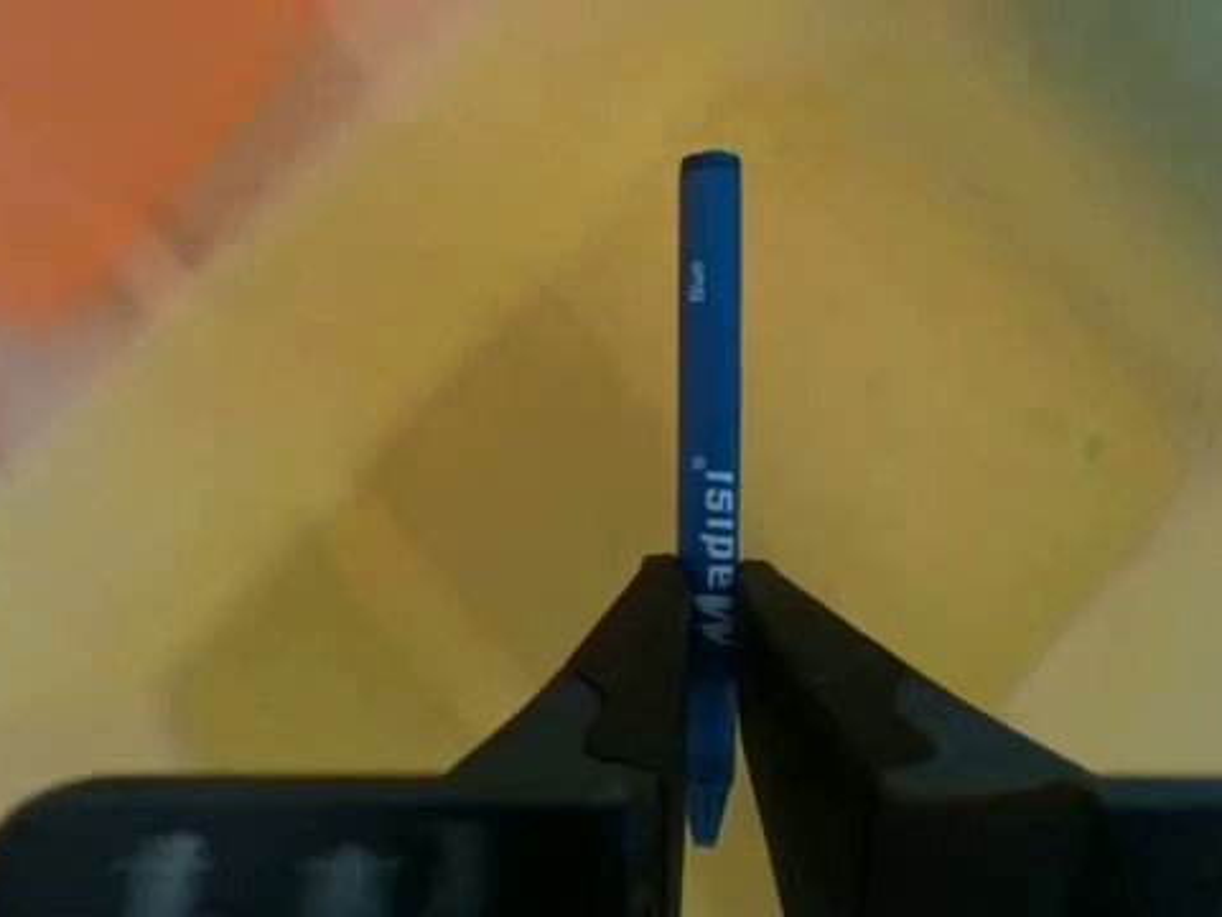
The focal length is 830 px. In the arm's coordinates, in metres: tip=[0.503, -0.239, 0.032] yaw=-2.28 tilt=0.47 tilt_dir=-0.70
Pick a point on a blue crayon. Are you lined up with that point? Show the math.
Blue crayon: at (703, 459)
Spot straight below the gripper: (698, 598)
Gap right in the image ≈ -0.001 m
Gap up in the image ≈ 0.016 m
Image right, in the arm's axes = (cos(yaw), sin(yaw)) = (cos(-2.28), sin(-2.28)) = (-0.651, -0.759)
Image up, in the arm's axes = (-sin(yaw), cos(yaw)) = (0.759, -0.651)
Move = gap right × image right + gap up × image up = -0.001 × (-0.651, -0.759) + 0.016 × (0.759, -0.651) = (0.013, -0.010) m
Target = tip + move = (0.503, -0.239) + (0.013, -0.010) = (0.516, -0.249) m
Length of the move = √(0.013² + (-0.010)²) = 0.016 m
Lined up (within 0.02 m)? 0.016 < 0.02, so yes
